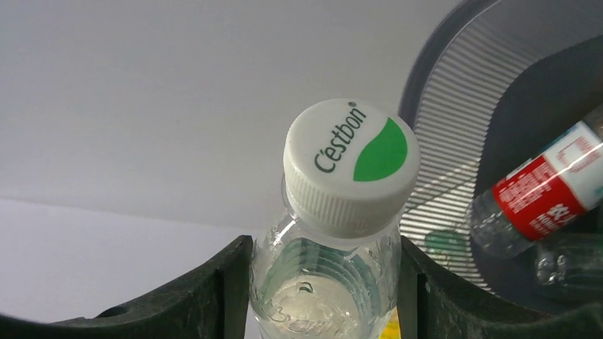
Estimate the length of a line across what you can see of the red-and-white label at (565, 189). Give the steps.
True span ≈ 5.6 cm
Edges: (540, 155), (583, 213)
Apparent span = √((583 − 540)² + (213 − 155)²) = 72 px
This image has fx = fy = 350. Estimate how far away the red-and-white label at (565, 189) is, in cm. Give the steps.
Depth = focal length × true span / apparent span = 350 × 5.6 / 72 = 27.2 cm
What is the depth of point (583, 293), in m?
0.31
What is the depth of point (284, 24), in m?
0.36
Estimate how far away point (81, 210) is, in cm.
91.2
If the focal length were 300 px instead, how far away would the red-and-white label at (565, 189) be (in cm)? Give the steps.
Depth = focal length × true span / apparent span = 300 × 5.6 / 72 = 23.3 cm
